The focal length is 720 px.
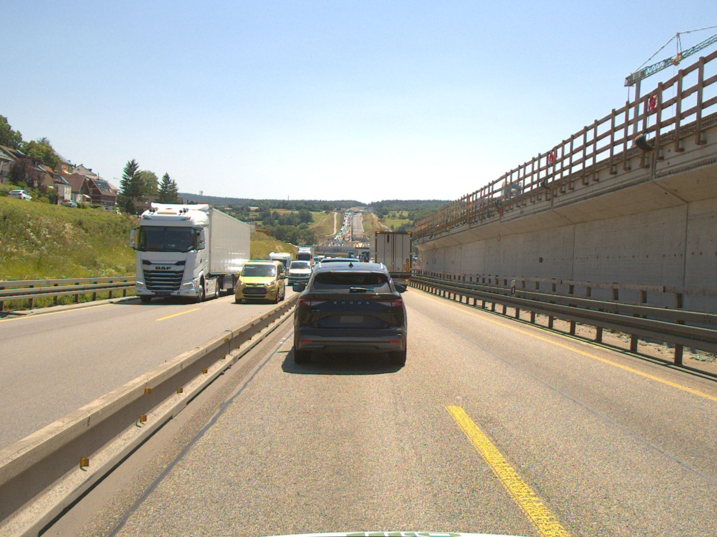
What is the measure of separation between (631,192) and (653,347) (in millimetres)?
8129

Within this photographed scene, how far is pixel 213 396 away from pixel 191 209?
24028 mm

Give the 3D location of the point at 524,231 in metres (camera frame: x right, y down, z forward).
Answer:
(8.81, -1.86, 38.37)

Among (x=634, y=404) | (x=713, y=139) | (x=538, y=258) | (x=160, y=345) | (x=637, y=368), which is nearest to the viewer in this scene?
(x=634, y=404)

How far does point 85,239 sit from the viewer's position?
79.5 meters

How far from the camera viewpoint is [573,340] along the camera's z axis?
638 inches

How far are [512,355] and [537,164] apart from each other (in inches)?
789

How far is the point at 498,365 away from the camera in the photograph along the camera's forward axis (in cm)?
1175

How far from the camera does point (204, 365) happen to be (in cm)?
940

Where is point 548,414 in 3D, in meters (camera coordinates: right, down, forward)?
(2.03, 1.49, 7.71)

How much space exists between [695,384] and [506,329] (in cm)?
909

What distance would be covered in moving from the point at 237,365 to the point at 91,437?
20.3 ft

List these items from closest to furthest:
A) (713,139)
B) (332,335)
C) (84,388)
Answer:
(84,388), (332,335), (713,139)

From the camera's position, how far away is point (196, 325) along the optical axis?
18.3 metres

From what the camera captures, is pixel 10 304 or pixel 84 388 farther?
pixel 10 304

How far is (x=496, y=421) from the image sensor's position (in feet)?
23.7

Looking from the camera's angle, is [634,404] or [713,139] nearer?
[634,404]

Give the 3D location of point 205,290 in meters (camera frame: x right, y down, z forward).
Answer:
(-6.59, 0.92, 31.16)

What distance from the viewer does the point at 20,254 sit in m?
47.9

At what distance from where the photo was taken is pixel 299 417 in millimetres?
7463

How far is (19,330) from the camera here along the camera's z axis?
16271 millimetres

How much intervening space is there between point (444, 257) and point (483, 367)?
194 ft

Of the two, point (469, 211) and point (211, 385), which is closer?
point (211, 385)
